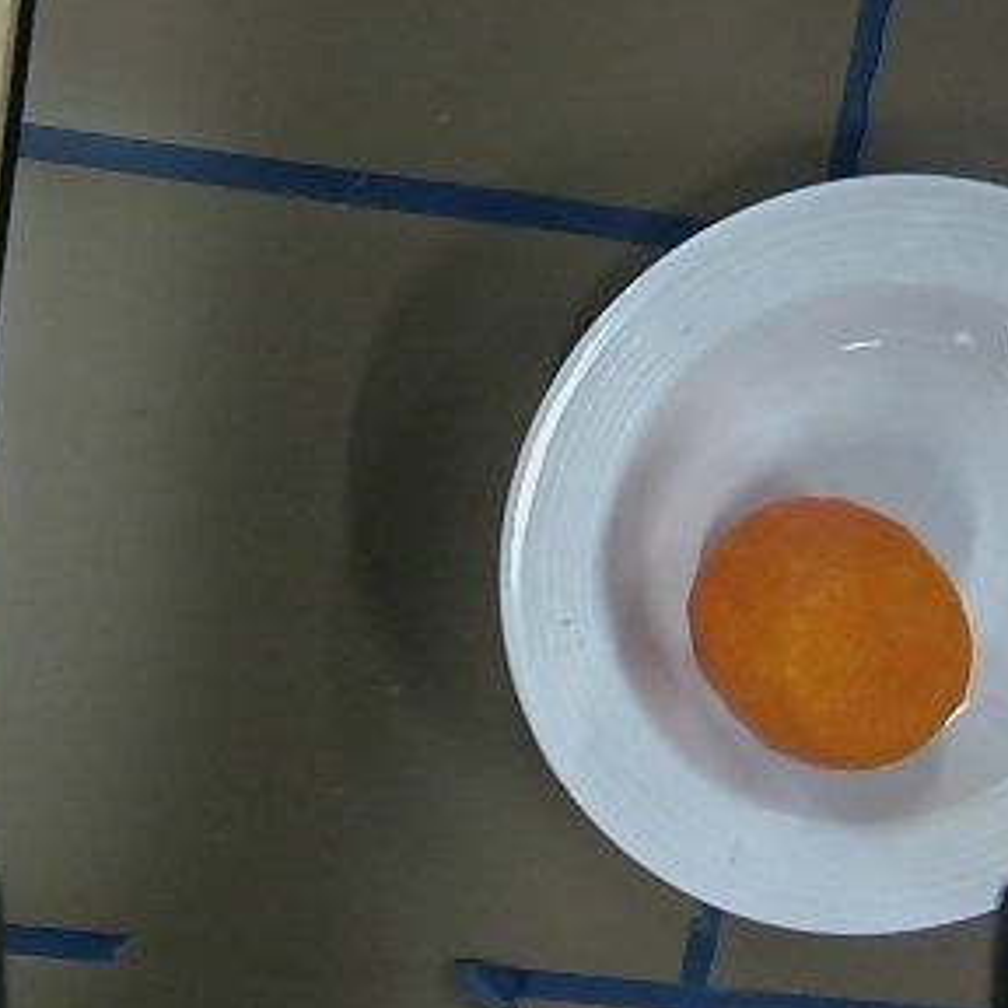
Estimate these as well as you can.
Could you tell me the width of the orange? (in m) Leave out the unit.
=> 0.075
